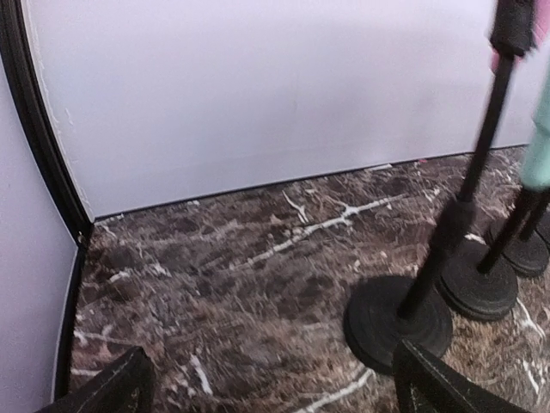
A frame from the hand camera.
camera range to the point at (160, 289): 291 mm.
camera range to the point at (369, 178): 446 mm.
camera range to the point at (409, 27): 360 mm.
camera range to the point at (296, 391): 208 mm.
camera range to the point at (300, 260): 321 mm.
